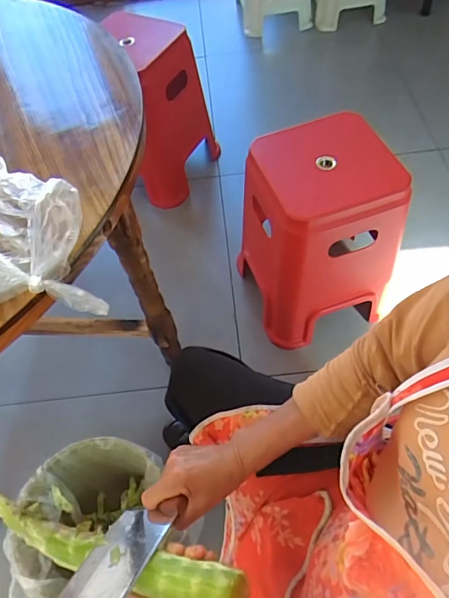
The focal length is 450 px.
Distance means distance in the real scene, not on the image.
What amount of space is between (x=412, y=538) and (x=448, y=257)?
1.290 metres

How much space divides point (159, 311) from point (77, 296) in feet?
1.592

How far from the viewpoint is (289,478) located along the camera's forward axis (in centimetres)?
54.1

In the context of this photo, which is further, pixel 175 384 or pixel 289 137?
pixel 289 137

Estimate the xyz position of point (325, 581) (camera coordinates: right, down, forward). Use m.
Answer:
(0.090, 0.251, 0.404)

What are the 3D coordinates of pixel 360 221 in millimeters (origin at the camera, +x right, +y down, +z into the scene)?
(282, -160, 942)

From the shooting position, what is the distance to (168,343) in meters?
1.142

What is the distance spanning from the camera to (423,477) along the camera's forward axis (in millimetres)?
279

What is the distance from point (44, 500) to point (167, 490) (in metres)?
0.489

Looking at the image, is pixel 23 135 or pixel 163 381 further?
pixel 163 381

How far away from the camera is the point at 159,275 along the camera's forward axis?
150.8 cm

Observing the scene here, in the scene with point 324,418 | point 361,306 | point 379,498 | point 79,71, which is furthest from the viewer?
point 361,306

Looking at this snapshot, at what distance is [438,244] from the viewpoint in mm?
1390

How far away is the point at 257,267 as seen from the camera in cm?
121.6

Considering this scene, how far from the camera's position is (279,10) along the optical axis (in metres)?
1.887

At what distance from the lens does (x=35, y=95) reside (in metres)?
0.778

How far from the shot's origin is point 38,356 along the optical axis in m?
1.330

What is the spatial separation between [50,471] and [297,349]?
2.282 ft

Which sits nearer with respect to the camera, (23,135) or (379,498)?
(379,498)

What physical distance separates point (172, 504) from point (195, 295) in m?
1.057

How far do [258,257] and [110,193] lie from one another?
23.79 inches

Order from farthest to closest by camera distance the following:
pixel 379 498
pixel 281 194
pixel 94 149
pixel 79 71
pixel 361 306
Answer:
pixel 361 306 > pixel 281 194 > pixel 79 71 > pixel 94 149 > pixel 379 498

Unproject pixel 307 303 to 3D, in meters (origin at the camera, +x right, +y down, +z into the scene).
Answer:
(0.208, 0.010, 1.133)
